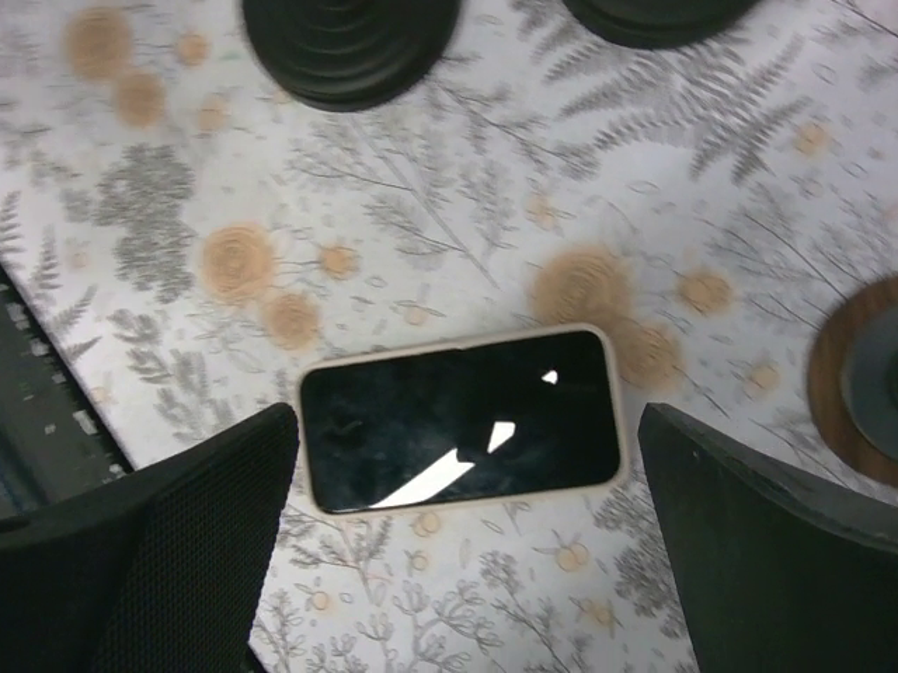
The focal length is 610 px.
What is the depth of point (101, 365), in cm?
31.9
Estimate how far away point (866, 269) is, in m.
0.261
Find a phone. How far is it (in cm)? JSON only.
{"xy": [465, 421], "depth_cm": 27.5}
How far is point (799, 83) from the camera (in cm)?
26.6
